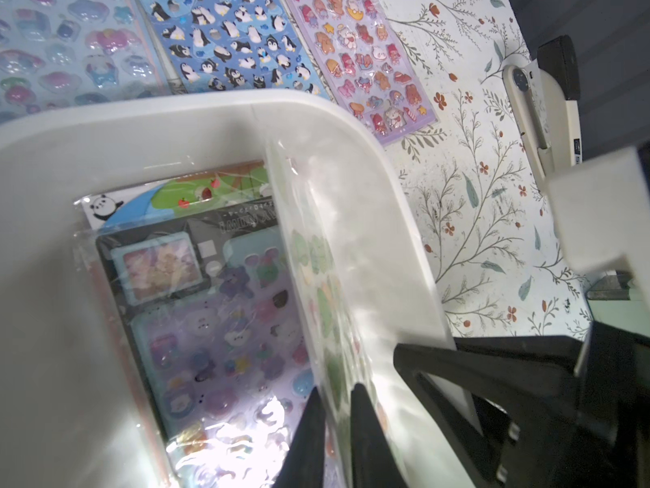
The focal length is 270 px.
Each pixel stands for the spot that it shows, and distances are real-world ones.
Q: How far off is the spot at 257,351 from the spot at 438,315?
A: around 9 cm
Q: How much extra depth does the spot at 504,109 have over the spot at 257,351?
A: around 16 cm
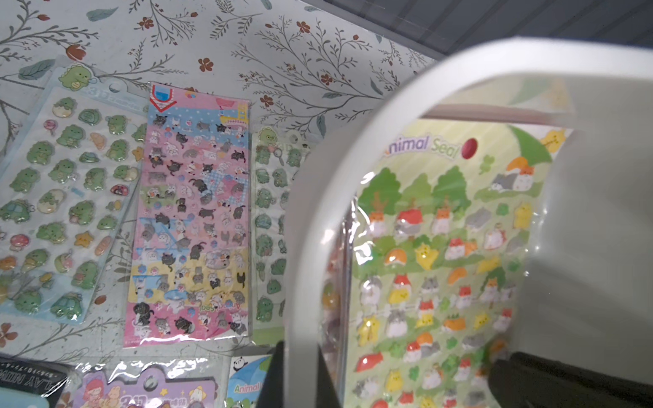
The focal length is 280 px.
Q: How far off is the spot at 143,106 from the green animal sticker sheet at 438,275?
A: around 28 cm
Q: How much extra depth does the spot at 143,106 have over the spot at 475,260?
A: around 12 cm
